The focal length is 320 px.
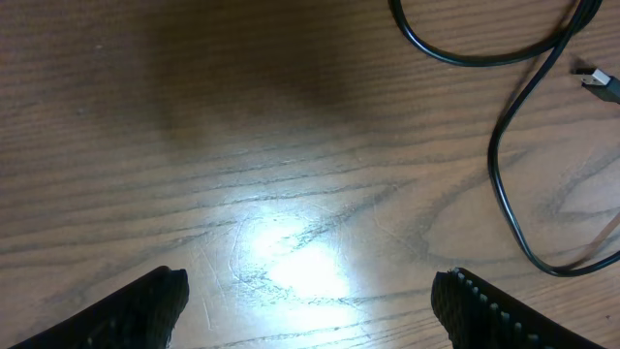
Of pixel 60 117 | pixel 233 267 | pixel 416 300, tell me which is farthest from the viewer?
pixel 416 300

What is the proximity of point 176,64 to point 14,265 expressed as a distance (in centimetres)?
12.9

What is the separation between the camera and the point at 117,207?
0.518 ft

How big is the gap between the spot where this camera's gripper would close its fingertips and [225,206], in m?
0.09

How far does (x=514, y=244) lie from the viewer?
20.7 centimetres

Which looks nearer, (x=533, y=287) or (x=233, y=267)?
(x=233, y=267)

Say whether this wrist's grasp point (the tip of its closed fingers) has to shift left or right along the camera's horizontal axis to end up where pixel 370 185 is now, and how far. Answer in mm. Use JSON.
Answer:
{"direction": "right", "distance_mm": 34}

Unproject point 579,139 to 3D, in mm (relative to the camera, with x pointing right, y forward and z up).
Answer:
(169, 196, 23)

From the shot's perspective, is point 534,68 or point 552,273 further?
point 552,273

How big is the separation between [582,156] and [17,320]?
340 mm

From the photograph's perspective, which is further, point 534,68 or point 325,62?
point 534,68

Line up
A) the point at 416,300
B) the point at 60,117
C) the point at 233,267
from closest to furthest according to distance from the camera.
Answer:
the point at 60,117 → the point at 233,267 → the point at 416,300

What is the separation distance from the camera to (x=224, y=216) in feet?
0.55

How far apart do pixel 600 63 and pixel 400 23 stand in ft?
0.43

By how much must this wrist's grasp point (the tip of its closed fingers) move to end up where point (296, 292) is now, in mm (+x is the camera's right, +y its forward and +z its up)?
(-8, 91, -36)

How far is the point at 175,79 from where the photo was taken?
14.9 cm

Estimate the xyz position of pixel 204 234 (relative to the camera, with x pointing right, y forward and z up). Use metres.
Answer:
(-0.058, 0.169, -0.032)

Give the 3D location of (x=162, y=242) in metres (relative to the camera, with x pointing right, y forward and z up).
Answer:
(-0.079, 0.166, -0.036)

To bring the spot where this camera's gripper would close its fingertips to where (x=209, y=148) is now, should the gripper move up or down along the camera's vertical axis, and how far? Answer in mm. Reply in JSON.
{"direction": "up", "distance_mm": 47}

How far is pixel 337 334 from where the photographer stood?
19.9 centimetres

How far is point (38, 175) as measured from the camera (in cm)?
14.8

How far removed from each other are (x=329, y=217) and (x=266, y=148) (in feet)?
0.17

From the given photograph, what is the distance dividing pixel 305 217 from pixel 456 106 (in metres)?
0.11

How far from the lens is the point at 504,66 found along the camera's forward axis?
176mm

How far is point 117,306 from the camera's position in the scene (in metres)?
0.07

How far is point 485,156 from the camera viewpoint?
18.8 cm

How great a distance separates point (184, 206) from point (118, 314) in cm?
9.9
